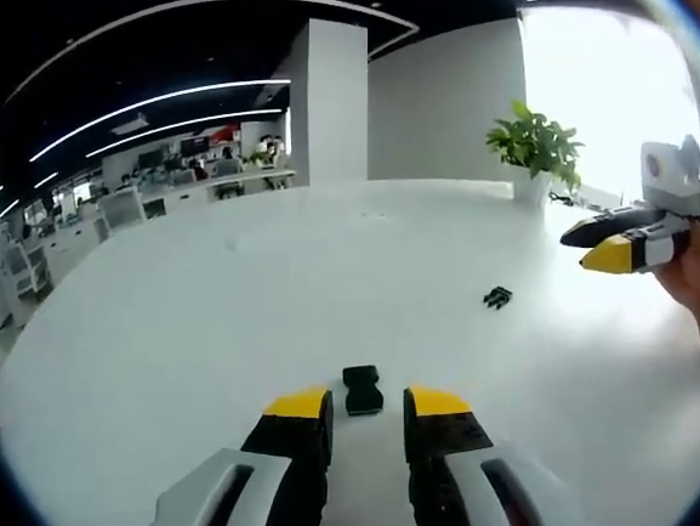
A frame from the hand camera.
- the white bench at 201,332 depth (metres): 0.2
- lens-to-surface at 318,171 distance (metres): 2.5
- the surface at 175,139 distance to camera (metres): 3.7
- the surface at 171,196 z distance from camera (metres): 1.7
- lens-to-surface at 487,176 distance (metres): 2.0
